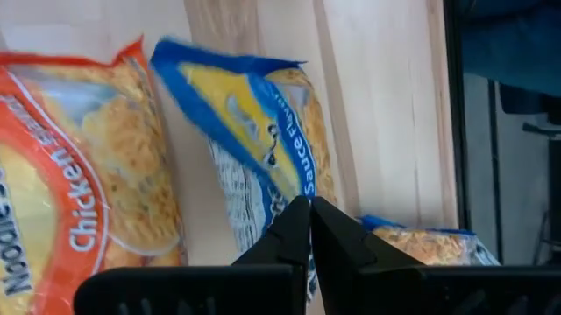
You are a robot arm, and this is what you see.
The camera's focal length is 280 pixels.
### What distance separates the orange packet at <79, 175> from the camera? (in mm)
121

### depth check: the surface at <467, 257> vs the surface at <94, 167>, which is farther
surface at <467, 257>

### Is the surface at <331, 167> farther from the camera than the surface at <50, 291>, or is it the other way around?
surface at <331, 167>

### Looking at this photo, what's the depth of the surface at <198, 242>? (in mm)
183

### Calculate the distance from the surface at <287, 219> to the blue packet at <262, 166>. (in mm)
45

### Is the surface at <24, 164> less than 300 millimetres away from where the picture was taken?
yep

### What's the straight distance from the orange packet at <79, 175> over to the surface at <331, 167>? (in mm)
162

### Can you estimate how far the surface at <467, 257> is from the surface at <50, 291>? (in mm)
297

